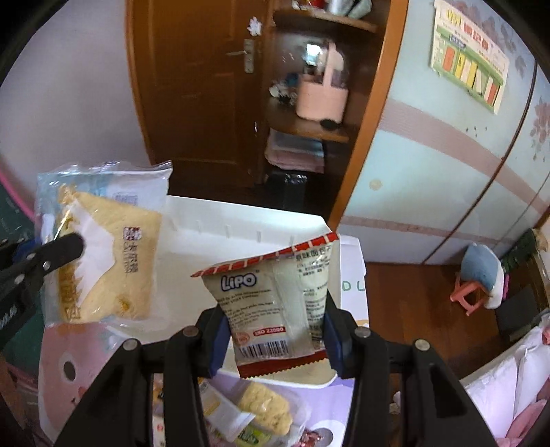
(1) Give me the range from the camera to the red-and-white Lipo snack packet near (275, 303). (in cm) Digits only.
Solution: 9.1
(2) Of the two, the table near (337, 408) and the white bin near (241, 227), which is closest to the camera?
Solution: table
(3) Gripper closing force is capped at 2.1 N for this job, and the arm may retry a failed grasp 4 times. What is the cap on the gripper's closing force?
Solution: 2.1 N
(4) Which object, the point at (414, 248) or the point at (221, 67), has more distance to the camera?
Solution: point at (414, 248)
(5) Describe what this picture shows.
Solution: Black grippers hold packaged food above a white bin on a table, with more packets in front and a wooden door, shelves and a wall calendar or chart behind.
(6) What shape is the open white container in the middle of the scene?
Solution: It is rectangular with rounded corners.
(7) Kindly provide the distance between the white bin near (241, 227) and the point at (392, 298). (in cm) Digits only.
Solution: 105.1
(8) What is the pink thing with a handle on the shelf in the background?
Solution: It looks like a pink pot or cup-like container with an upright handle.
